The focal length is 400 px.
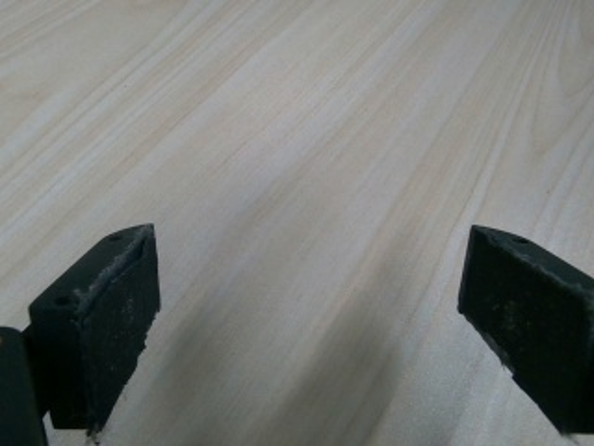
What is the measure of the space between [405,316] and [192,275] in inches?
2.63

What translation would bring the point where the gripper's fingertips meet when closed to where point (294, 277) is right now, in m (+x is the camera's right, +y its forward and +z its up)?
(-0.004, 0.013, -0.010)

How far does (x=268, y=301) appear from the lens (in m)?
0.12

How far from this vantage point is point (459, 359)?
0.398 feet

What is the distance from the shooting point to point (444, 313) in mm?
128

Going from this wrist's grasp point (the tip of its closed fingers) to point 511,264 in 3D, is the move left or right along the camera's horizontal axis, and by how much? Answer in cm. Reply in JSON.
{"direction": "right", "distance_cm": 3.9}

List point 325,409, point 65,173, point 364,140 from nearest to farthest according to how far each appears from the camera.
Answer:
point 325,409
point 65,173
point 364,140

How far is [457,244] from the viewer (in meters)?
0.14

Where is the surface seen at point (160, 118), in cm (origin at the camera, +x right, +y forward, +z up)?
(-5.2, 15.0, 4.0)

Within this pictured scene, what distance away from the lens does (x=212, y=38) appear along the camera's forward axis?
0.17 meters

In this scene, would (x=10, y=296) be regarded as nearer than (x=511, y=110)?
Yes

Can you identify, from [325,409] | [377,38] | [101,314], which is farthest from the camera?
[377,38]

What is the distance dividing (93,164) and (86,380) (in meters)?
0.10

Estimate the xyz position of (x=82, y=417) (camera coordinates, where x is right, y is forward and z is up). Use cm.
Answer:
(-3.6, 6.5, -3.2)

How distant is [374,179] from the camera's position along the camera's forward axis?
14.8 centimetres

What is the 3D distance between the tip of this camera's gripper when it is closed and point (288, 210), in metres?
0.03

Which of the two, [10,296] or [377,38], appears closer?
[10,296]

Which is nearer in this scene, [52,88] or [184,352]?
[184,352]

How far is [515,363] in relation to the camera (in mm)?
81

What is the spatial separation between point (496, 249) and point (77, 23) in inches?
7.28

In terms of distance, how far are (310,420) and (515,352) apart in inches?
2.18

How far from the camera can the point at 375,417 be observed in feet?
0.36

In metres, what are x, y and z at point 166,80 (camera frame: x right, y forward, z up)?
(-0.053, 0.159, 0.057)

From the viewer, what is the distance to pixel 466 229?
143mm

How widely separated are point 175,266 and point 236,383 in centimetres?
4.0

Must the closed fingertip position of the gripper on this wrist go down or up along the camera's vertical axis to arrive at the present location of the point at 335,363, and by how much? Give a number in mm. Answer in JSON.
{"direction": "down", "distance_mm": 33}

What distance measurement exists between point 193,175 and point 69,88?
0.213ft
